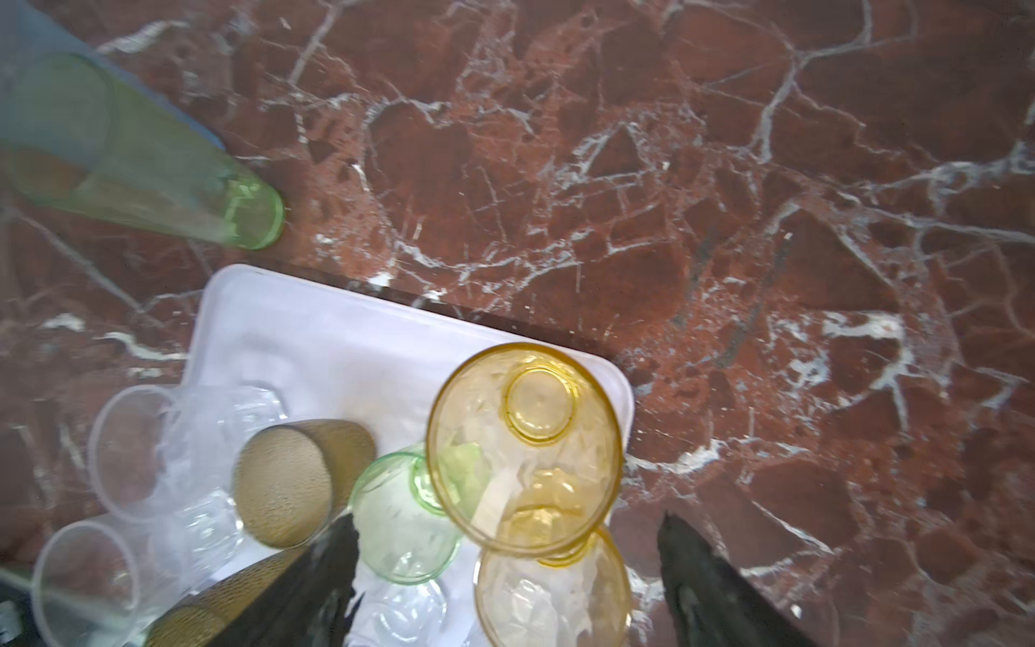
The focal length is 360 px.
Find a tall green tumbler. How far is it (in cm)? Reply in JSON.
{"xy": [102, 158], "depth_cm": 20.0}
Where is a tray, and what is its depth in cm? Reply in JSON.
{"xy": [357, 358], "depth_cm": 31.7}
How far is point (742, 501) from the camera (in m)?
0.268
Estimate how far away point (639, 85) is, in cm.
29.6
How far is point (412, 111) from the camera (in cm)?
32.5
